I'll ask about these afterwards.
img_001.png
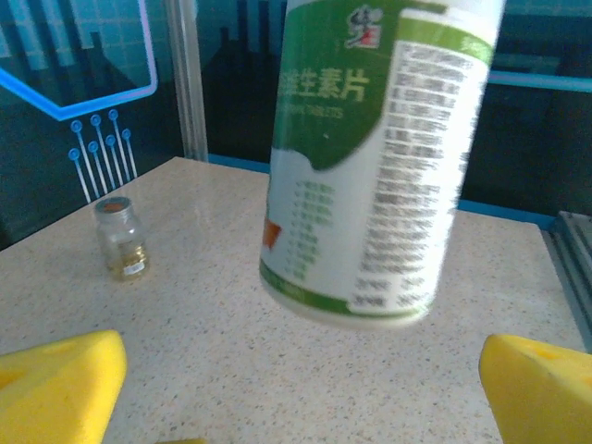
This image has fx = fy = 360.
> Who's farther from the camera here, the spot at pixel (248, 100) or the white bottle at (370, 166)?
The spot at pixel (248, 100) is further.
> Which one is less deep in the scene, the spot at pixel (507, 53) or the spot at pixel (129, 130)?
The spot at pixel (507, 53), by the look of it.
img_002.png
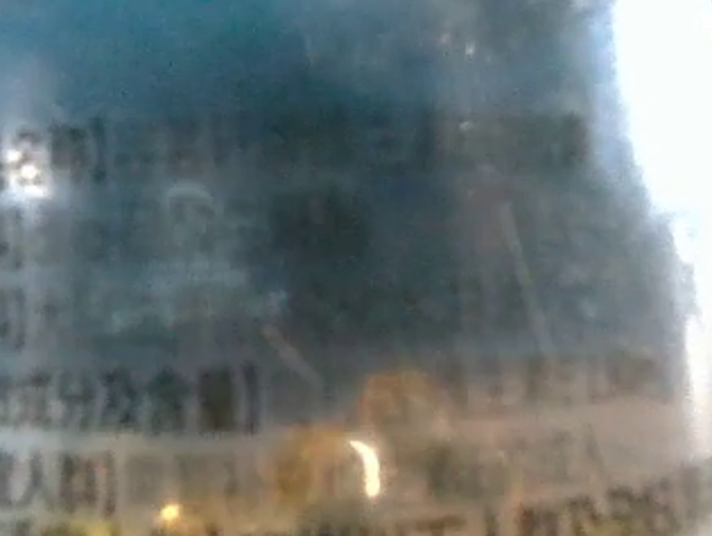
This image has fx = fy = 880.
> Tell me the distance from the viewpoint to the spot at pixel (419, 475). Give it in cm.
4.7 centimetres, roughly.
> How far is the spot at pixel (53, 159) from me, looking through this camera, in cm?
4.8 centimetres.
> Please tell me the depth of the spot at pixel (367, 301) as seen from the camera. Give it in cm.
Looks like 4.7 centimetres.
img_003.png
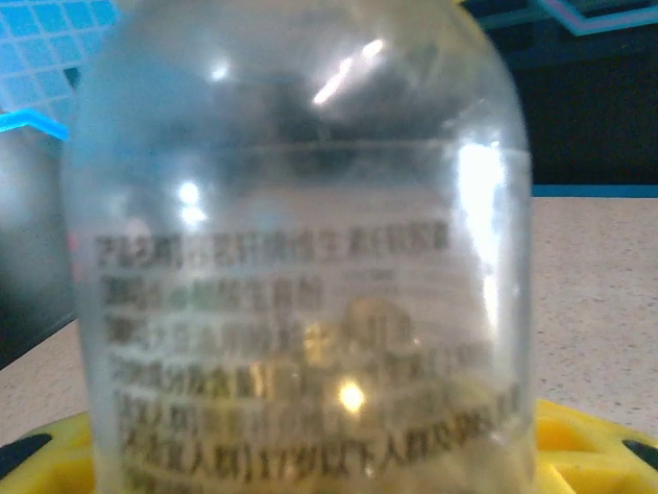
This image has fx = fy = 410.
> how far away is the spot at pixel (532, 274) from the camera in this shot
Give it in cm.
43.1 centimetres from the camera.
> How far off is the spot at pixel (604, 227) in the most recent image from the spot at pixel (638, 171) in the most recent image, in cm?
Somewhere around 15.6 centimetres.
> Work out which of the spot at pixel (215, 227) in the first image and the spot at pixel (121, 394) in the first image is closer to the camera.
The nearer one is the spot at pixel (121, 394) in the first image.
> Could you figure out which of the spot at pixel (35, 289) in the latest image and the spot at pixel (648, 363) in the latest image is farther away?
Farther: the spot at pixel (35, 289) in the latest image
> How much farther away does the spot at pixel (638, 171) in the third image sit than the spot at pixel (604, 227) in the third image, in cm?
Estimated 8.2 centimetres.
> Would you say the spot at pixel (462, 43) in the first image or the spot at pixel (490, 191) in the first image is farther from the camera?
the spot at pixel (490, 191) in the first image
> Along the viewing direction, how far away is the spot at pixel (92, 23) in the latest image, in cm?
The spot at pixel (92, 23) in the latest image sits about 53.9 centimetres away.
